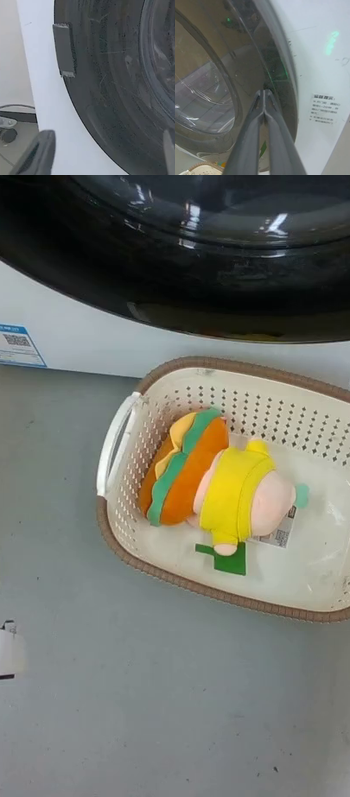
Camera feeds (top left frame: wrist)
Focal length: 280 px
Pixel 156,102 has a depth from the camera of 38.8 cm.
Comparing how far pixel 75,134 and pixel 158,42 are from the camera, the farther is pixel 75,134.
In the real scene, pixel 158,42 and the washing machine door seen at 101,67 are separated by 8.8 cm, point to point.
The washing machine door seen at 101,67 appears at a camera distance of 34.9 cm.
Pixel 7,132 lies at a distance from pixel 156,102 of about 77.6 cm.
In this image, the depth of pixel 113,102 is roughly 36.5 cm.
